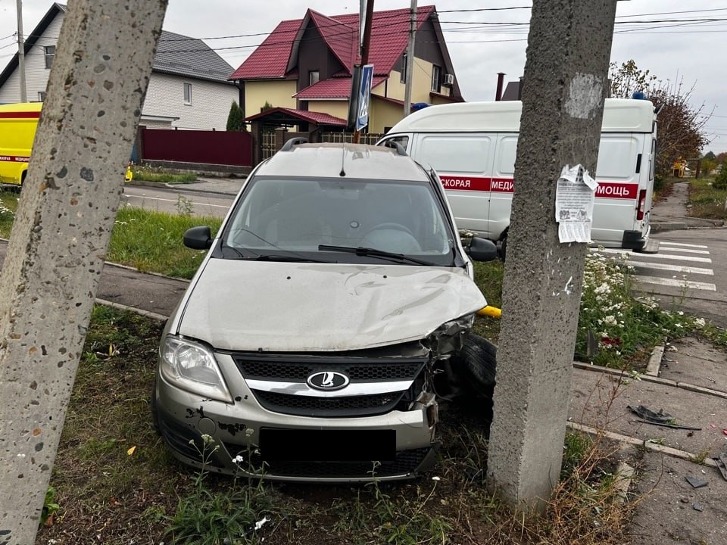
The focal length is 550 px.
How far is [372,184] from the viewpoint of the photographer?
13.8 ft

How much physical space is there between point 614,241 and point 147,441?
25.8 feet

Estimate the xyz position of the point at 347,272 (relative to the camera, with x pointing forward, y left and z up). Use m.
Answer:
(3.37, 0.09, 0.00)

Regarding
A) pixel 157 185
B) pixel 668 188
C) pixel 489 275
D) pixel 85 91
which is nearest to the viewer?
pixel 85 91

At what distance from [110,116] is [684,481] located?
346cm

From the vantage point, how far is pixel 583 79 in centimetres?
239

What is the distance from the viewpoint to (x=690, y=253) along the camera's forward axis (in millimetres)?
11641

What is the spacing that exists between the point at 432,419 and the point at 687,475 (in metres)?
1.72

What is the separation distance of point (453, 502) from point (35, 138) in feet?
7.89

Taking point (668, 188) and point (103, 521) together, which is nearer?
point (103, 521)

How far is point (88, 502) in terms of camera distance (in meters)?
2.71

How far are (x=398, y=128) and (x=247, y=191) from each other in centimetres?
744

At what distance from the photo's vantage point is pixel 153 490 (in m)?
2.82

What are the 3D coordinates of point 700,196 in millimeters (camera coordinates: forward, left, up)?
(22375, -13647, 3079)

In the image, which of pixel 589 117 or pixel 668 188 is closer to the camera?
pixel 589 117

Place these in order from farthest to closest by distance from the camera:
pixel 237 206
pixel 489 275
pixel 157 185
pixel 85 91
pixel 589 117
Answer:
pixel 157 185 → pixel 489 275 → pixel 237 206 → pixel 589 117 → pixel 85 91

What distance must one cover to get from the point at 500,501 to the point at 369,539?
27.1 inches

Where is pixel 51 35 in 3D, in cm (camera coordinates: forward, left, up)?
(3825, 2155, 1642)

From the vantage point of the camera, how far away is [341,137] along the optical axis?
79.9ft

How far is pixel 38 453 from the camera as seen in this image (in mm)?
1552

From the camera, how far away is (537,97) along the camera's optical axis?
2430 millimetres

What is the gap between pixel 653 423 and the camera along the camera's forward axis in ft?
12.8

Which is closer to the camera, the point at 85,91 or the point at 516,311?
the point at 85,91
